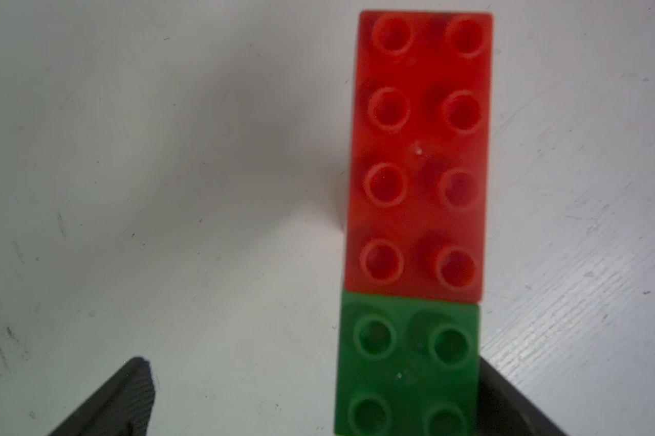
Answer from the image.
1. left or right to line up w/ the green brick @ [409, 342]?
right
